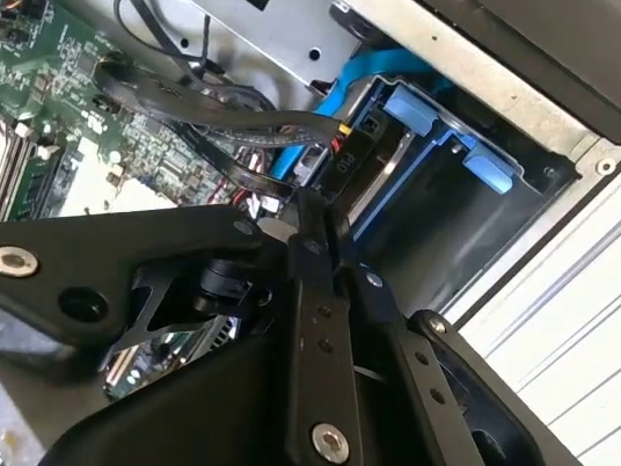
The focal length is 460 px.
Tell me how far into the scene the surface at column 43, row 453 sits, measured from the camera. [cm] Digits only.
5.9
How far back from the lens is the surface at column 322, row 391 in cm? Digits only.
7.4
How far is the surface at column 322, row 391 located from the surface at column 532, row 228 in cm? Digits only.
10.2
From the camera's viewpoint, is the surface at column 532, row 228 closer in than the surface at column 607, row 64?
No.
